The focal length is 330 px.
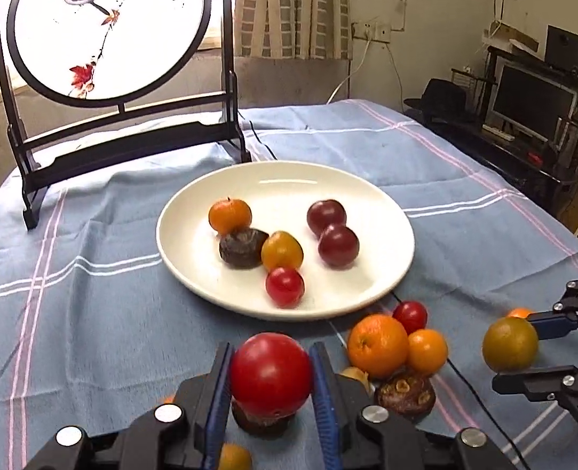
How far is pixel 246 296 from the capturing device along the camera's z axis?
270 millimetres

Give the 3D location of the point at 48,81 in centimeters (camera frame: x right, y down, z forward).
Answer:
(-32.1, -22.3, 32.6)

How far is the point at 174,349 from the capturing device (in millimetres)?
228

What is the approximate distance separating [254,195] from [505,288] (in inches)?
12.26

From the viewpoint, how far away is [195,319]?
0.831 ft

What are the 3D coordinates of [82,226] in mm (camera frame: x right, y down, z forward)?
(-254, -17, 350)

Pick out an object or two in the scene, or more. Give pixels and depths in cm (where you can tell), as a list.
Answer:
- monitor (531, 102)
- black-framed round painted screen (110, 16): 32.8 cm
- white plate (329, 182): 41.1 cm
- red tomato (271, 374): 9.6 cm

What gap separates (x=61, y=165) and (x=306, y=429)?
1.586ft

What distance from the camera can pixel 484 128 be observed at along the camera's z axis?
1098mm

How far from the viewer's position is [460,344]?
243 mm

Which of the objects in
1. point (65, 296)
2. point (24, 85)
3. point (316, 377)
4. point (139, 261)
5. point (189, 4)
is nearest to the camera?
point (316, 377)

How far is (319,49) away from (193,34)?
2.339 feet

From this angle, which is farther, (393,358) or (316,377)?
(393,358)

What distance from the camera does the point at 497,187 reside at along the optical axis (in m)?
0.47

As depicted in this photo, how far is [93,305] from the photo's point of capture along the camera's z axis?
0.25 metres

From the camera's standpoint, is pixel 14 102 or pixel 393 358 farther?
pixel 14 102

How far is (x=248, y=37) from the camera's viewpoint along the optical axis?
3.014 ft

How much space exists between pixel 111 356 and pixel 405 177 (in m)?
0.46
